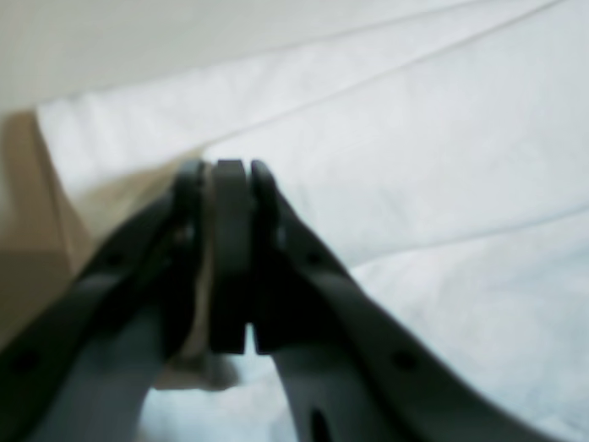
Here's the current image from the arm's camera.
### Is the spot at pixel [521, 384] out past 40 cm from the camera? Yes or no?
no

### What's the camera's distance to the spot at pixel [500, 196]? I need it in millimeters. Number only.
174

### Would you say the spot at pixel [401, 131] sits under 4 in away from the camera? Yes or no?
no

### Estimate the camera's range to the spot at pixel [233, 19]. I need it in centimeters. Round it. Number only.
15

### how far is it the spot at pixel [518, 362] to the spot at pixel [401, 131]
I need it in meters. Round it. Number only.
0.10

